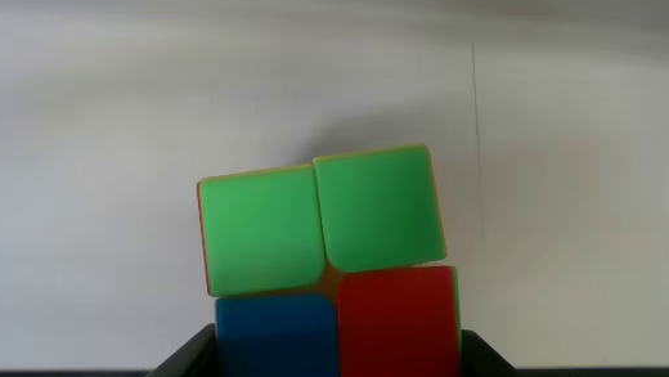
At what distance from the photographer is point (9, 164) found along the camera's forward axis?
0.157 meters

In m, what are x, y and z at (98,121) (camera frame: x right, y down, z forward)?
(-0.092, -0.026, 0.165)

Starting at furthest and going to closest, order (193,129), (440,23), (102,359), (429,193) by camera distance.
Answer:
(440,23), (193,129), (102,359), (429,193)

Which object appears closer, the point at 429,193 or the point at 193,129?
the point at 429,193

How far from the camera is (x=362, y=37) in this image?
189 millimetres

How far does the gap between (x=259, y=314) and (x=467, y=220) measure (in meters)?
0.115

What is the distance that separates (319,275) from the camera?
8.4 centimetres

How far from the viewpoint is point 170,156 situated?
0.165 m

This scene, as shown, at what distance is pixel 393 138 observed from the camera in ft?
0.586

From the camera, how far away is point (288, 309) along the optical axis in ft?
0.273

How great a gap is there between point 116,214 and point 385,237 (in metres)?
0.116

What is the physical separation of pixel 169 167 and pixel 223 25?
6.6 centimetres

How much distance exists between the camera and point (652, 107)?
19.9 cm

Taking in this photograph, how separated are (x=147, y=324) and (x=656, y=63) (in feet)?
0.843

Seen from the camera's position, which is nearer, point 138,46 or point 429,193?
point 429,193

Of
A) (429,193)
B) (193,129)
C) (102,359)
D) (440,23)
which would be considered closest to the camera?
(429,193)

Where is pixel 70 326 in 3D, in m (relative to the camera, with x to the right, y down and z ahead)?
(-0.092, 0.048, 0.145)

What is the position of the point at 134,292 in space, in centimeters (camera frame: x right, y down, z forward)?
(-7.2, 3.7, 15.0)

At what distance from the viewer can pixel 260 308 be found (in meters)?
0.083

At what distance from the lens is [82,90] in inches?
6.61

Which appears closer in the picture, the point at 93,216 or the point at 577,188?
the point at 93,216

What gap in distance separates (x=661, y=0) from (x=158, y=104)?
0.820 ft

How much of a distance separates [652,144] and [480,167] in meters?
0.088
